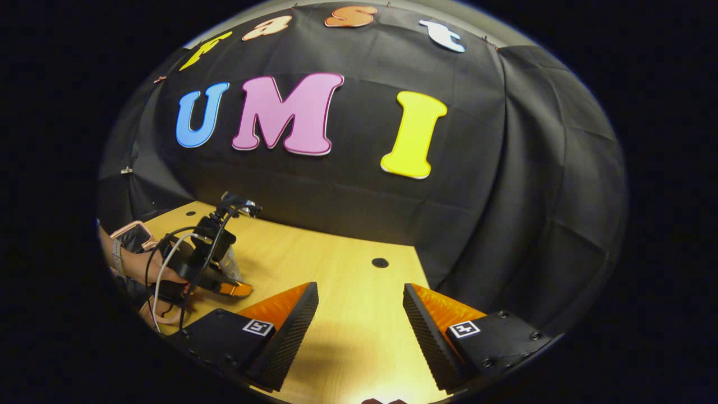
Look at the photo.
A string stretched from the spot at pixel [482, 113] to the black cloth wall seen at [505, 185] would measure 0.32 m.
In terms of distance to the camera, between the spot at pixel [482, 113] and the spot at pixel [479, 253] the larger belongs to the spot at pixel [479, 253].
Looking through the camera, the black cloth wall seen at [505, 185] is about 0.51 m away.
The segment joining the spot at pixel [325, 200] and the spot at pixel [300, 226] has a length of 0.16 m.
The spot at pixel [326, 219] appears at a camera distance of 0.60 m.
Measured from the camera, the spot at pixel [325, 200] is 0.57 m away.
